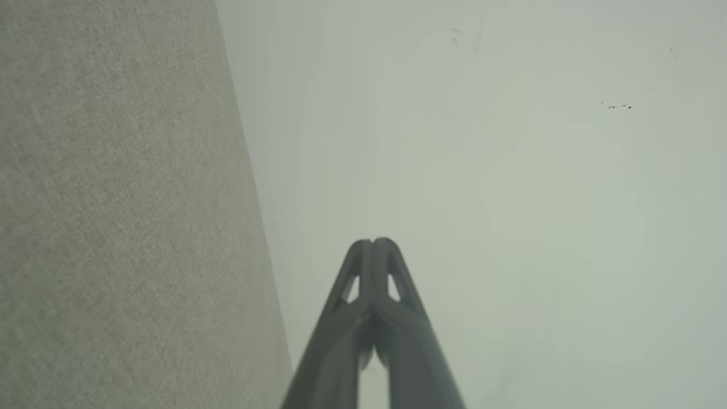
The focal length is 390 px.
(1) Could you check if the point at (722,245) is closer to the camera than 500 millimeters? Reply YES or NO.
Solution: NO
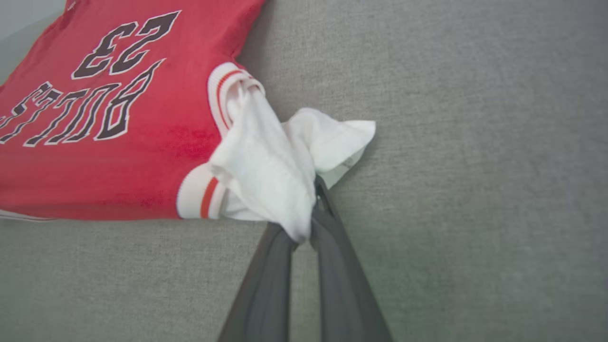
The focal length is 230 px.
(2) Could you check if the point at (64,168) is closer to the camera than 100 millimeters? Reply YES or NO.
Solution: NO
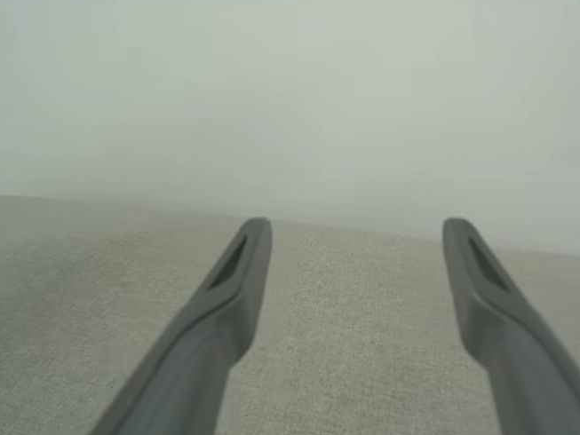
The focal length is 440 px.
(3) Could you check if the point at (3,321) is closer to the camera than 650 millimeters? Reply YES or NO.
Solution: YES
